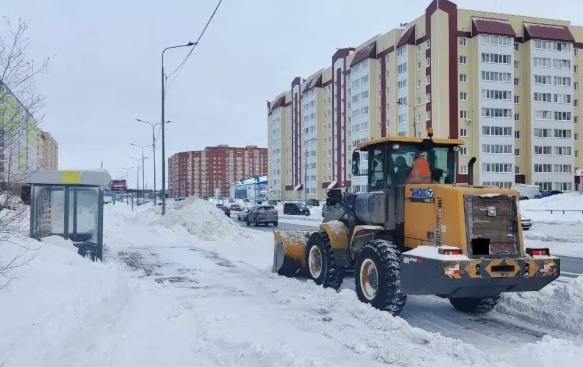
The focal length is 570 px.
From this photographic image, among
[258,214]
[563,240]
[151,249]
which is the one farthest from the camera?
[258,214]

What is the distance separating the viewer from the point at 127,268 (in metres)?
14.0

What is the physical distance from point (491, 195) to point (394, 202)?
5.91 ft

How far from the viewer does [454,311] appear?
8.83 meters

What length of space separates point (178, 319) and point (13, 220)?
255 centimetres

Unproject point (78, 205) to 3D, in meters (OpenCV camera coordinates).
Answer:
(-5.36, 0.55, 14.28)

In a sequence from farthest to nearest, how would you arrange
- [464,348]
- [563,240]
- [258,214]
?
[258,214], [563,240], [464,348]

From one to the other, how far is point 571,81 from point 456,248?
72022mm

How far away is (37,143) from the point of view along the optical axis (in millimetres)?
9274

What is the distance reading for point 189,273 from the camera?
42.8ft

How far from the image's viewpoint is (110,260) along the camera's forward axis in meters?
15.7

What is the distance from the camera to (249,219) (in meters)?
40.0

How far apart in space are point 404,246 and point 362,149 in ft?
6.77

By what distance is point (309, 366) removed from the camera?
17.9 feet

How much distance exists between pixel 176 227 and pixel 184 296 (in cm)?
1666

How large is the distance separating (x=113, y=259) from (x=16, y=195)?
8.88 m

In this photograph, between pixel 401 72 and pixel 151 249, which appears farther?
pixel 401 72

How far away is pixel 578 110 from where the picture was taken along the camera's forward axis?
7243 cm

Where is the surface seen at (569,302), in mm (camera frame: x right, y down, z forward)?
(3976, 1702, 8118)

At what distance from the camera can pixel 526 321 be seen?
26.2 ft

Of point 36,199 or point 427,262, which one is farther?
point 36,199

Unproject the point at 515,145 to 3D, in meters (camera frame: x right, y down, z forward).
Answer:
(27.30, -4.62, 69.46)
